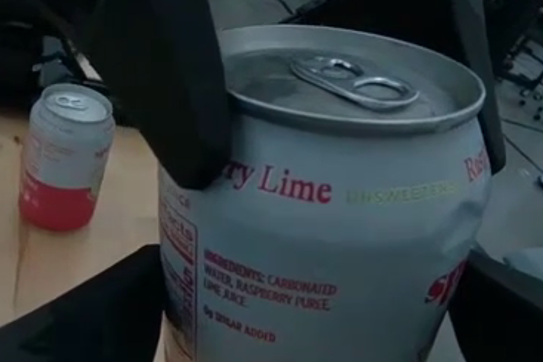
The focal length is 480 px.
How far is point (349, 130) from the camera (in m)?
0.07
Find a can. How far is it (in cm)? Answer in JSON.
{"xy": [317, 247], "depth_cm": 7.1}
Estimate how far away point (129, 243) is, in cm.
46.4
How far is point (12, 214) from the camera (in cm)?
43.2
